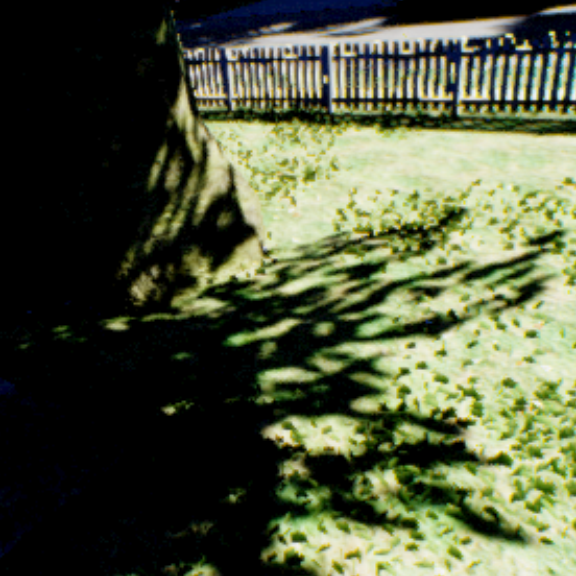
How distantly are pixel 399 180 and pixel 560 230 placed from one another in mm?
2636

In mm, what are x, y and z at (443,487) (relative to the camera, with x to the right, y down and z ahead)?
(1024, 1396, 4886)

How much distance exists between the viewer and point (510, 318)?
6.90m

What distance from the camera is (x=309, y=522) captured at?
4.58 m

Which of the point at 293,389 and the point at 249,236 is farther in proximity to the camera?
the point at 249,236

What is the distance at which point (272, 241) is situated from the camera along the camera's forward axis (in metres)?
8.93

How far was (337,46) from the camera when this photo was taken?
46.1 feet

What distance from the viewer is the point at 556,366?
243 inches

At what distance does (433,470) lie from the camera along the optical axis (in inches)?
196

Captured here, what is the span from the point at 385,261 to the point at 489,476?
11.3 ft

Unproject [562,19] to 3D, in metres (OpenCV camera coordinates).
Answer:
(7.15, -7.24, 21.17)

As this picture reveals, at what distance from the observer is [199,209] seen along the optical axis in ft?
25.3

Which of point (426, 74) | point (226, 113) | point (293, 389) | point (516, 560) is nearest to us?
point (516, 560)

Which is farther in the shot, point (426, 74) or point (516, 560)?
point (426, 74)

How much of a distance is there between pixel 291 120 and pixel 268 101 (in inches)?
46.0

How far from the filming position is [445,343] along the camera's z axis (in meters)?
6.55

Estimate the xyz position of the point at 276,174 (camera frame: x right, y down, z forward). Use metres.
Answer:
(-0.29, -1.84, 11.39)

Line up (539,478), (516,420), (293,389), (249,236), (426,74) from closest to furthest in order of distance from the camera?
1. (539,478)
2. (516,420)
3. (293,389)
4. (249,236)
5. (426,74)

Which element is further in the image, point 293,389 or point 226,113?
point 226,113

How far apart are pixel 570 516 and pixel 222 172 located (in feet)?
16.8

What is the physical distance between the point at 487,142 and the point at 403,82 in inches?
103

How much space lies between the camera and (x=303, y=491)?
15.7 feet

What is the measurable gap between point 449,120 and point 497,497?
31.8 ft
